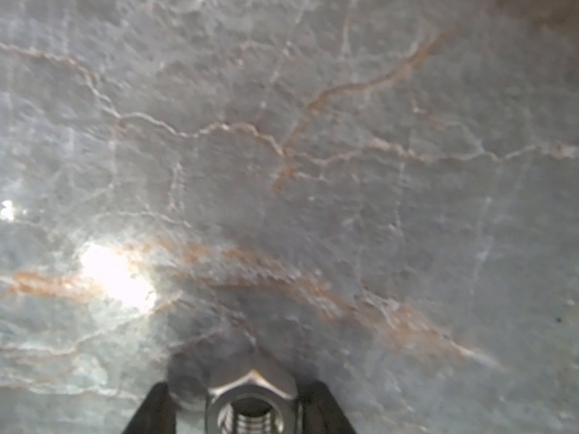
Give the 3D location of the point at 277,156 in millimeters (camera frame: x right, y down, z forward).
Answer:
(-3, -12, 81)

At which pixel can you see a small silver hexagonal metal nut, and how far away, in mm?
(250,421), 96 mm

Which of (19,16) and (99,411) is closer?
(19,16)

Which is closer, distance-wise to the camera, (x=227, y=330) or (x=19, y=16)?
(x=19, y=16)

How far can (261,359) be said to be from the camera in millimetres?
94

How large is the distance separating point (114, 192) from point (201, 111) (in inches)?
1.04

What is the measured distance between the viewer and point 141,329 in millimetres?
90

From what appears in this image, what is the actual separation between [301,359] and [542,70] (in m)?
0.078

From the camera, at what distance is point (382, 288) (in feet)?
0.302

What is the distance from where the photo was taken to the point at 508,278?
0.309 ft

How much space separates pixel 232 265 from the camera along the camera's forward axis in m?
0.087

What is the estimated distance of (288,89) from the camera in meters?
0.078

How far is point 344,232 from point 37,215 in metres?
0.071

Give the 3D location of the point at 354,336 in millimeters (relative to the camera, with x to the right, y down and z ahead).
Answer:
(15, 27, 95)

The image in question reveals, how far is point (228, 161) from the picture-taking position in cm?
8.0

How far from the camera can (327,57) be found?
3.02 inches

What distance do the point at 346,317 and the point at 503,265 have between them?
0.120 feet
